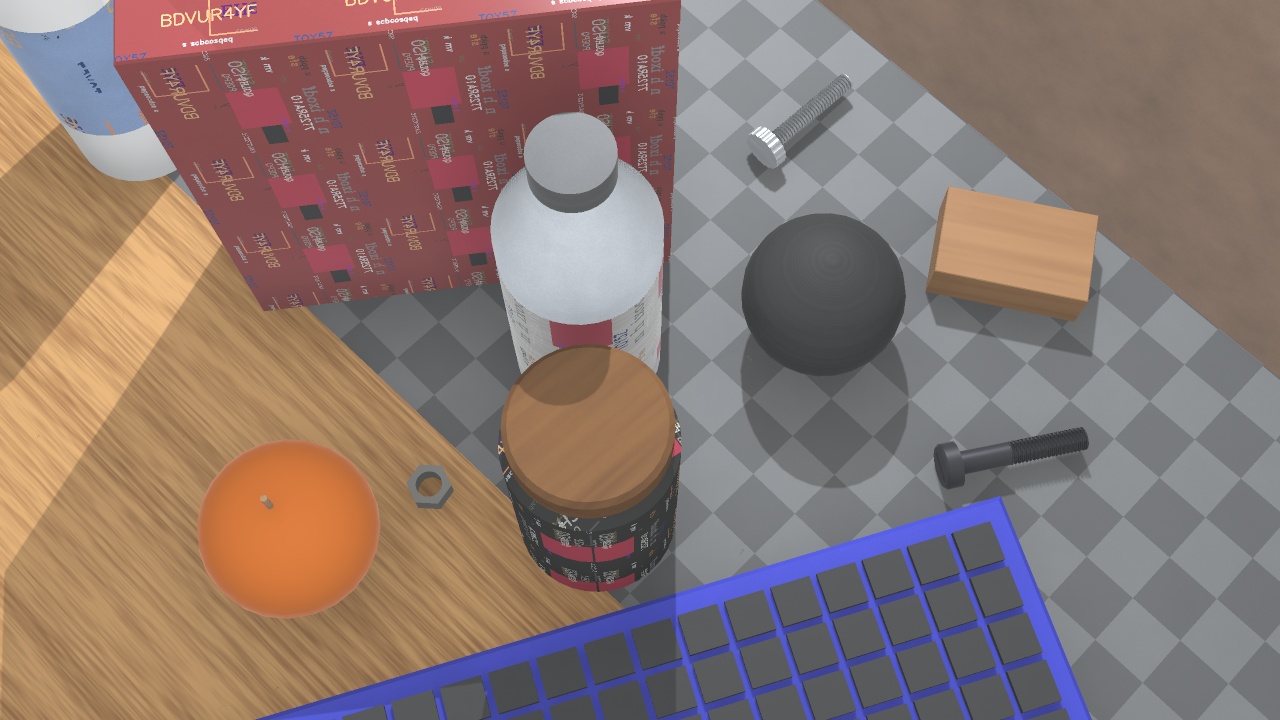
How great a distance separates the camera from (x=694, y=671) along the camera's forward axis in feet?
1.82

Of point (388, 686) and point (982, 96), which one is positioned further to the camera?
point (982, 96)

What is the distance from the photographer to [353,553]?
539mm

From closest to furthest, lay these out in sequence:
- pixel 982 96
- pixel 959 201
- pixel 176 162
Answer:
pixel 176 162 < pixel 959 201 < pixel 982 96

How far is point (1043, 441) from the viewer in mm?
589

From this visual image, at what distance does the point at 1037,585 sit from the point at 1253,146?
379 mm

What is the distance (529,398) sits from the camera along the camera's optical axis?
1.583 feet

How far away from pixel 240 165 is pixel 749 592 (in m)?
0.25

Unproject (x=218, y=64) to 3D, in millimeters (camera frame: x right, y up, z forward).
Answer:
(-132, 93, 453)

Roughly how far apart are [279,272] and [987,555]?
307mm

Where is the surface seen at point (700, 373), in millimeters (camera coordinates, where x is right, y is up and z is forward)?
(26, -6, 614)

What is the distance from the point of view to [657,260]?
508mm

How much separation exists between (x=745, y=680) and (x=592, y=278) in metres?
0.17

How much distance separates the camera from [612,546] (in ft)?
1.67

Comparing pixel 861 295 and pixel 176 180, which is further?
pixel 176 180

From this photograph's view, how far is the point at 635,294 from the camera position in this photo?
1.666 ft

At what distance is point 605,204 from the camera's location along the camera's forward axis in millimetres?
475
